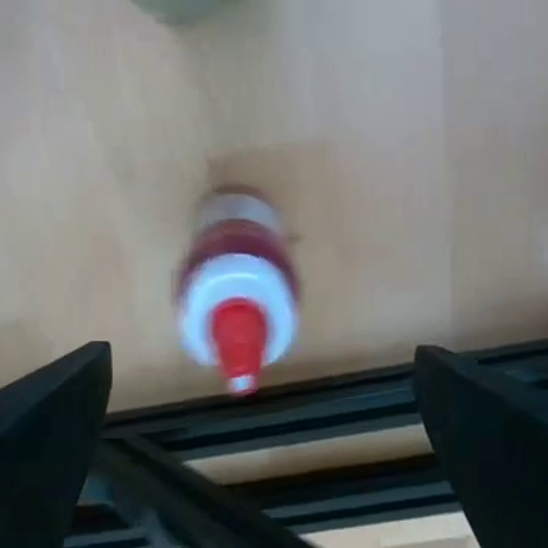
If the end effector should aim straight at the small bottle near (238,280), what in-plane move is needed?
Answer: 0.2 inches left; 0.6 inches up
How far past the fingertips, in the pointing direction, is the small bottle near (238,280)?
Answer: 0.5 inches
